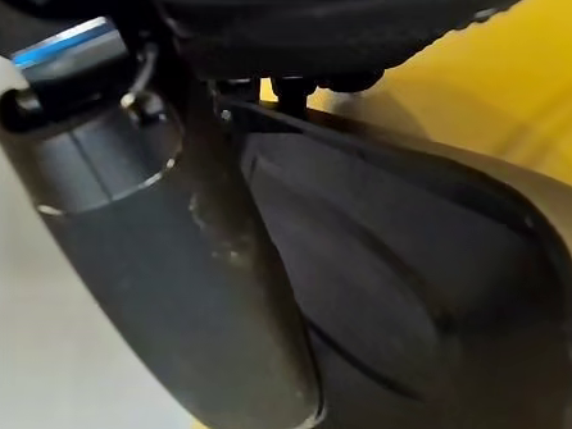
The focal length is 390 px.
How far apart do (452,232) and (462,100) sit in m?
0.06

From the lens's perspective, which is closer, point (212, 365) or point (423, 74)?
point (212, 365)

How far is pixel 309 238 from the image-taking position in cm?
15.6

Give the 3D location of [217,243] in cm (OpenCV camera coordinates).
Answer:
(-1.2, 0.5, 6.5)

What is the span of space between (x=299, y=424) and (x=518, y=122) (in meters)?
0.11

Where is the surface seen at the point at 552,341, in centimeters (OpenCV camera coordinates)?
(5.0, 2.4, 7.7)

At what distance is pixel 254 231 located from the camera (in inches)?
2.87

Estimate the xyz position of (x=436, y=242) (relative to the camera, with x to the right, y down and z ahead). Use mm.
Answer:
(41, 8, 109)

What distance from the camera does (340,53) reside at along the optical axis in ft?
0.21

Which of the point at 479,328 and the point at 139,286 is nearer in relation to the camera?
the point at 139,286

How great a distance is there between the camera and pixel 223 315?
0.07 metres

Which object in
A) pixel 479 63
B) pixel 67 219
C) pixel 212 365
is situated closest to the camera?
pixel 67 219

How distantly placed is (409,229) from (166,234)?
0.08 m

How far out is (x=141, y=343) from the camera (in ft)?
0.24

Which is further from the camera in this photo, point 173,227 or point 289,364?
point 289,364

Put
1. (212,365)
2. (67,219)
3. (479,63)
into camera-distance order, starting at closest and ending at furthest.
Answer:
(67,219), (212,365), (479,63)

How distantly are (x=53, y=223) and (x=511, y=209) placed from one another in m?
0.09

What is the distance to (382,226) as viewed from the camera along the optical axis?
127 mm

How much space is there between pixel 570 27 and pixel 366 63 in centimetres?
8.9

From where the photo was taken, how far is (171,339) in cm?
7.3

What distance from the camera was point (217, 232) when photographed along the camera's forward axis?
0.07m

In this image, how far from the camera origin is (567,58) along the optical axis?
0.391 feet
